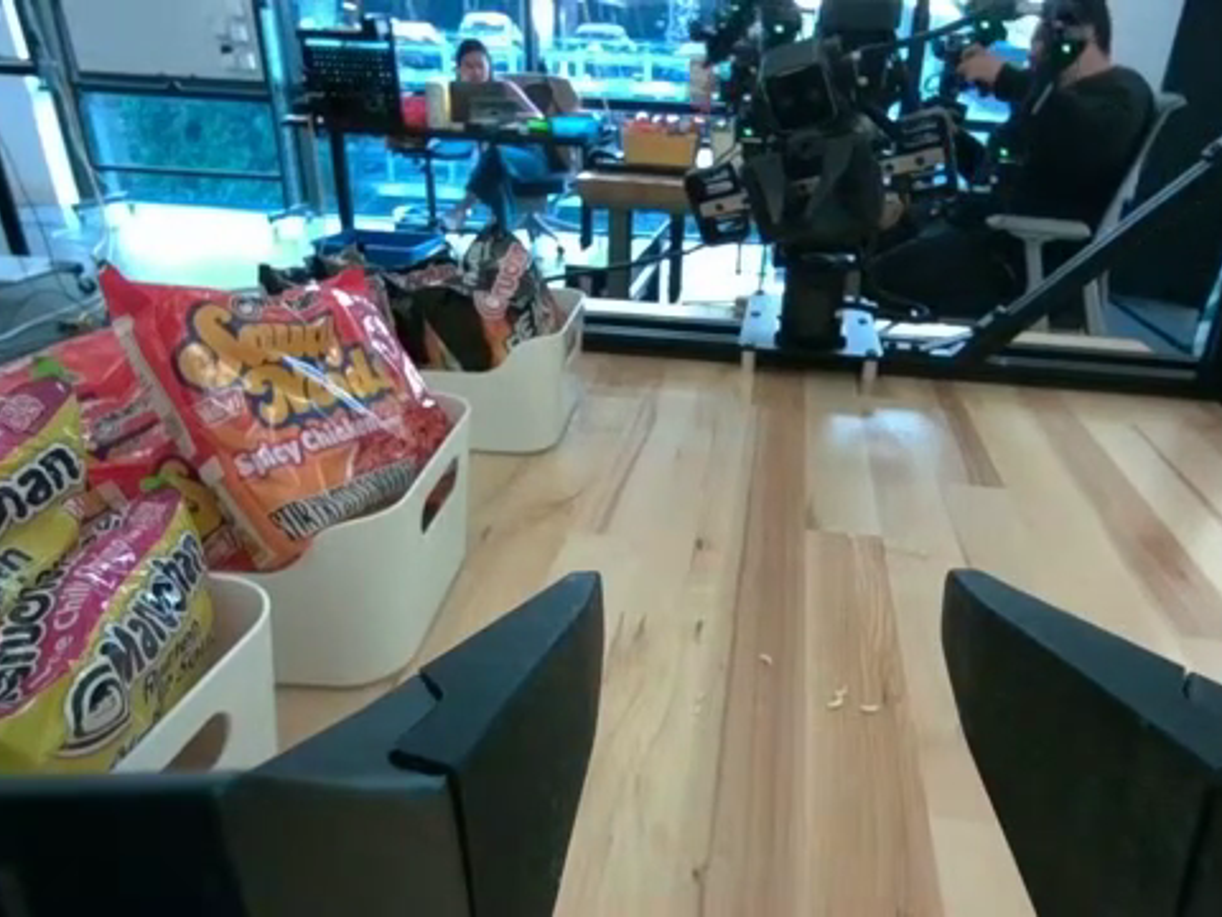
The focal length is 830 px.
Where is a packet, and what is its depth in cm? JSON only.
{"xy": [75, 676], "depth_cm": 17.7}
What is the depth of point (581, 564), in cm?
43.8
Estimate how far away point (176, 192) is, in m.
4.310
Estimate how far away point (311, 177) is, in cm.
426.4
